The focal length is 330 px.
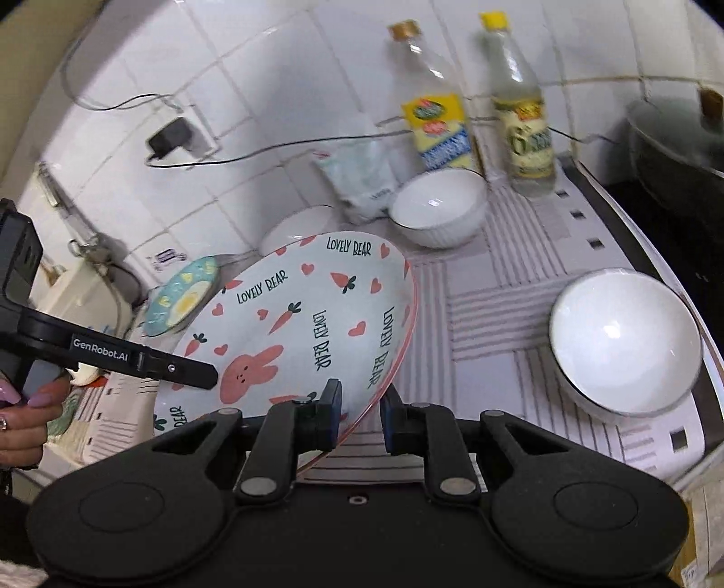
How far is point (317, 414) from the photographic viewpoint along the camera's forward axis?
0.10 meters

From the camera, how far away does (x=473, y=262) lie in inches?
12.90

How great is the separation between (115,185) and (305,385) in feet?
2.07

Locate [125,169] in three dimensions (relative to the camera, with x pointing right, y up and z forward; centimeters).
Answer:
(-43.9, 27.0, 48.0)

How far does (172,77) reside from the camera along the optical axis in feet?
1.19

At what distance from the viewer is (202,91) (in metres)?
0.38

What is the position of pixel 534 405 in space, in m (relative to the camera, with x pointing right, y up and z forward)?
(0.121, -0.064, 0.202)

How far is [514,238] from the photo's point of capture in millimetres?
323

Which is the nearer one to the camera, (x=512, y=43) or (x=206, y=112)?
(x=512, y=43)

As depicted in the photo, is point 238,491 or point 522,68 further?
point 522,68

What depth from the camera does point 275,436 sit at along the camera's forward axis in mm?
76

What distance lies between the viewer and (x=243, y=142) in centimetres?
44.9

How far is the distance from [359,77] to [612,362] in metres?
0.43

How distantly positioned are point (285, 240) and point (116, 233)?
45.4 cm

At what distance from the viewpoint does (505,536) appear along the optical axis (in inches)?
1.61

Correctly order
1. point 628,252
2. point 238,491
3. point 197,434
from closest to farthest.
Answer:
point 238,491, point 197,434, point 628,252

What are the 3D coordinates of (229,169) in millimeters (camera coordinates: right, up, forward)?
(-208, 232, 484)

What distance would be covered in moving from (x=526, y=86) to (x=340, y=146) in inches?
10.01

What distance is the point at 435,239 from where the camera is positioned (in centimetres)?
34.2

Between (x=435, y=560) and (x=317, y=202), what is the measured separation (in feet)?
1.73

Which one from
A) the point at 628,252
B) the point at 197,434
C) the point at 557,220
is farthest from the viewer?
the point at 557,220

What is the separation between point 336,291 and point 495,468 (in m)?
0.15

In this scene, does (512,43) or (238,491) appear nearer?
(238,491)
